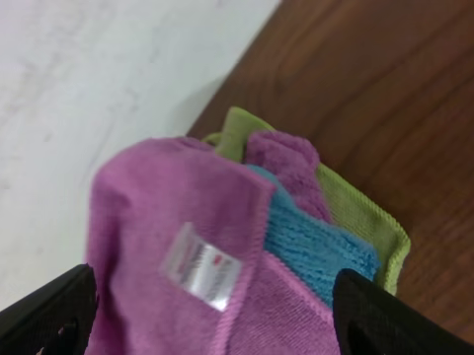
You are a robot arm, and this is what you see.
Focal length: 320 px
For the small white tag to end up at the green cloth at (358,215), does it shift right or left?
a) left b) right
b
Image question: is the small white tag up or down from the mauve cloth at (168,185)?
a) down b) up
a
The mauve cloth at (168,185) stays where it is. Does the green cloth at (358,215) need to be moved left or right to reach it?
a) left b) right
a
